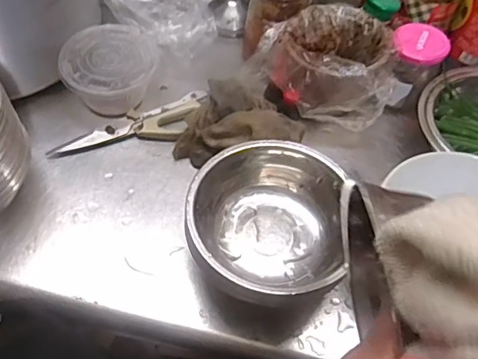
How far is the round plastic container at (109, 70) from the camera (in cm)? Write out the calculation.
Endpoints: (58, 64), (159, 64)
Actual size: about 11.8 cm
Apparent size = 159 - 58 = 101 px
Focal length: about 500 px
Depth = focal length * actual size / apparent size = 500 * 11.8 / 101 = 58.4 cm
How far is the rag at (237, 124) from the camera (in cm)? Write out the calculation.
Endpoints: (173, 158), (303, 124)
Actual size: about 14.6 cm
Apparent size = sqrt((303 - 173)^2 + (158 - 124)^2) = 134 px
Depth = focal length * actual size / apparent size = 500 * 14.6 / 134 = 54.5 cm
